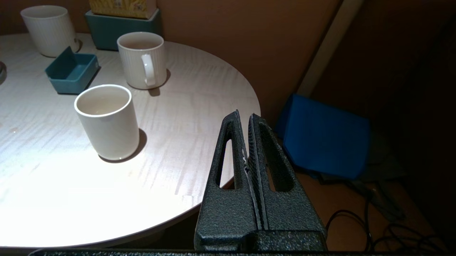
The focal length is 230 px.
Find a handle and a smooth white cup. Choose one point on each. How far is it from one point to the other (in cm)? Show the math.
Handle: at (149, 80), depth ≈ 47.4 cm
Smooth white cup: at (103, 103), depth ≈ 35.0 cm
Offset across the image ≈ 6.8 cm
Depth offset = 47.4 - 35.0 = 12.4 cm
Distance = √(offset across the image² + depth offset²) = √(6.8² + 12.4²) = 14.1 cm
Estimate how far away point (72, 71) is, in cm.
53.3
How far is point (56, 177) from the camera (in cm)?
33.7
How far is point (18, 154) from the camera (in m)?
0.364
